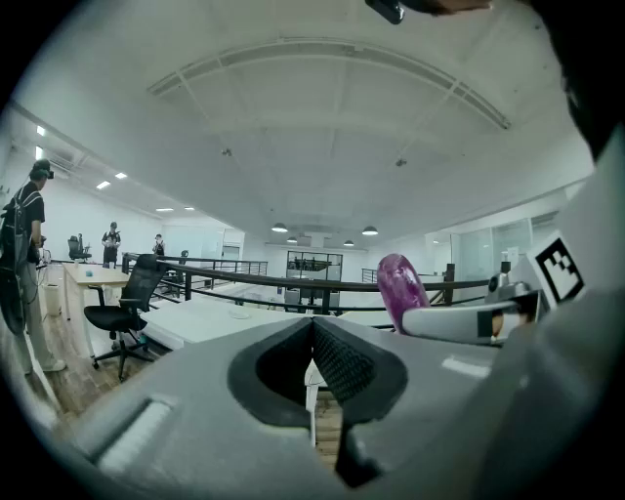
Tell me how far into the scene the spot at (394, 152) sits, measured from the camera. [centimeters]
264.4 centimeters.
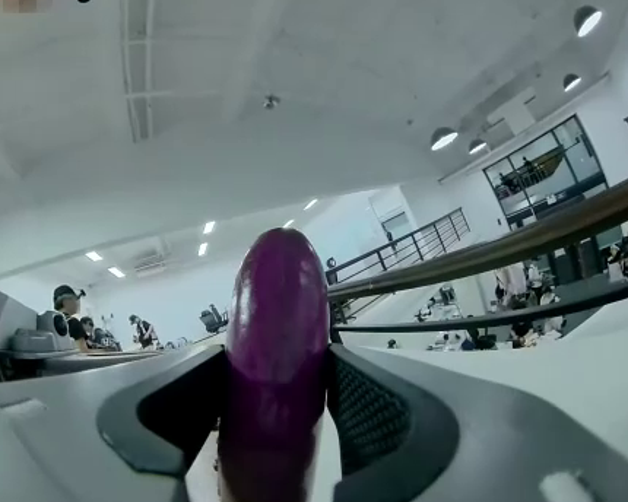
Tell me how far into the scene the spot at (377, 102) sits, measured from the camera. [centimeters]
376.7 centimeters.
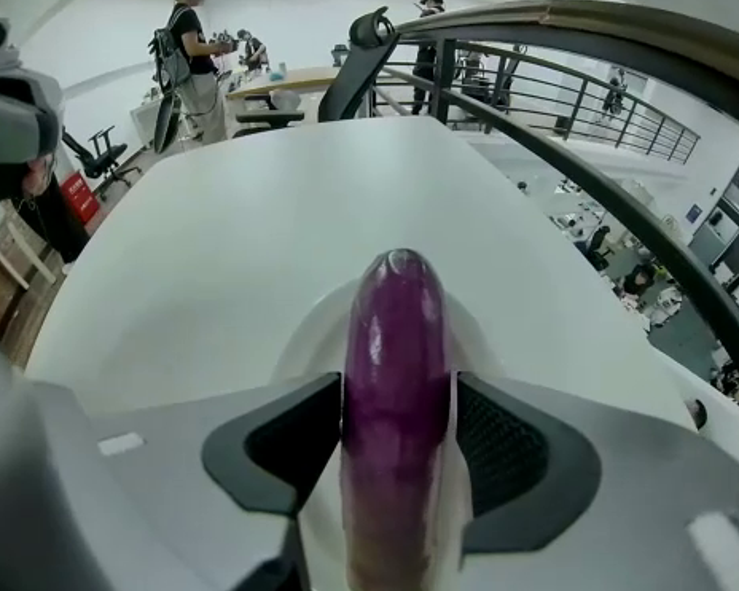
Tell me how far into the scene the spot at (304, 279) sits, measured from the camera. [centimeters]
19.0 centimeters.
